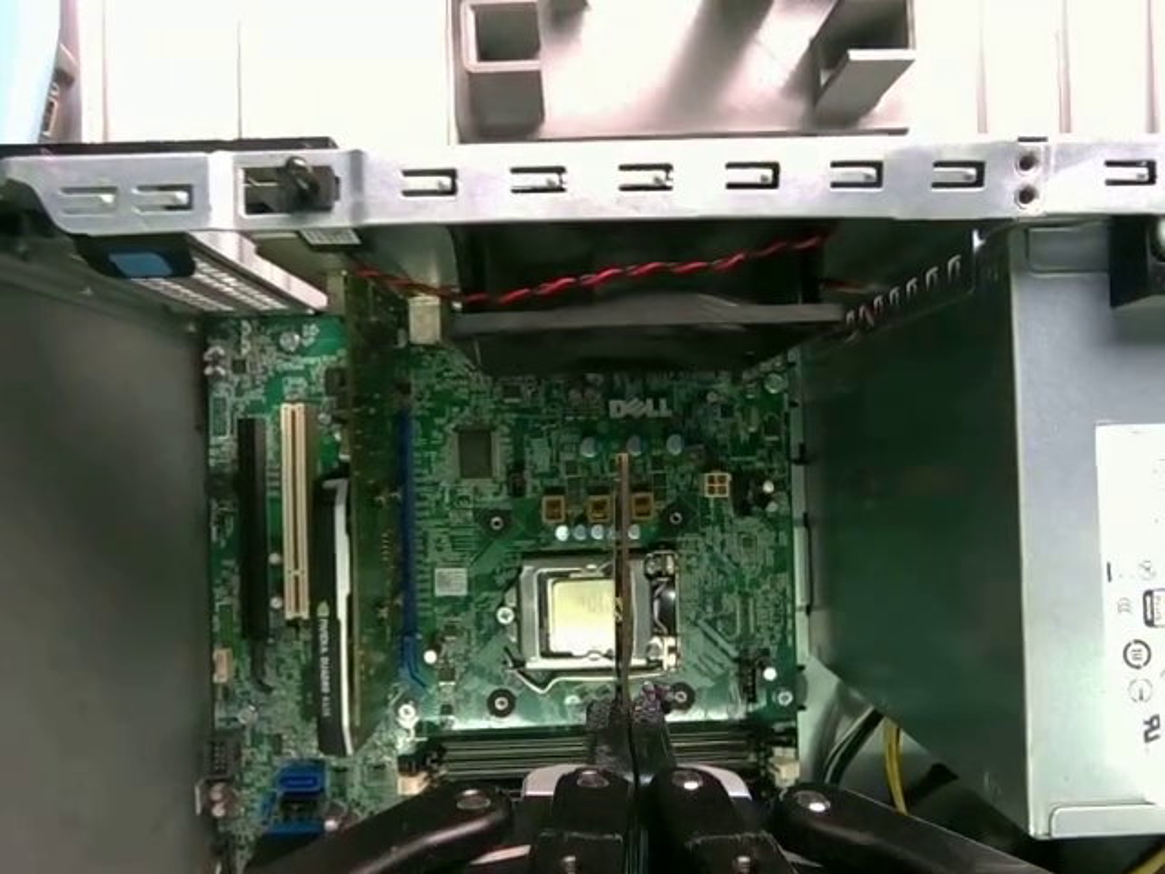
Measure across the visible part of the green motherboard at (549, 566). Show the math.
Actual size: about 24.2 cm
Edges: (213, 579), (791, 558)
Apparent size = sqrt((791 - 213)^2 + (579 - 558)^2) = 578 px
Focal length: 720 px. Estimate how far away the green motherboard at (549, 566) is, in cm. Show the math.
Distance from the camera = focal length * actual size / apparent size = 720 * 24.2 / 578 = 30.1 cm
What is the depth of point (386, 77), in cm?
32.0
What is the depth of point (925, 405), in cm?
20.6
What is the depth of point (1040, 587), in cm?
16.3
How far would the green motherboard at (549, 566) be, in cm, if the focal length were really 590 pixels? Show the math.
Distance from the camera = focal length * actual size / apparent size = 590 * 24.2 / 578 = 24.7 cm
